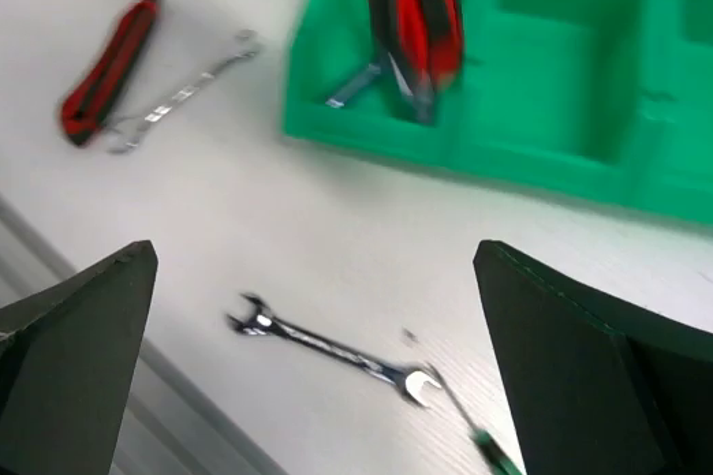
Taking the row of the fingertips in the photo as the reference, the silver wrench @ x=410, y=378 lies below it.
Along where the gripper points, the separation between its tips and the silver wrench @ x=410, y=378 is 4.9 cm.
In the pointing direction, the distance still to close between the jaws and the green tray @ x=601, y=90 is 23.4 cm.
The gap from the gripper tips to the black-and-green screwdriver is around 25.6 cm.
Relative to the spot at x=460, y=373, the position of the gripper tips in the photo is higher.
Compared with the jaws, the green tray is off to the right.
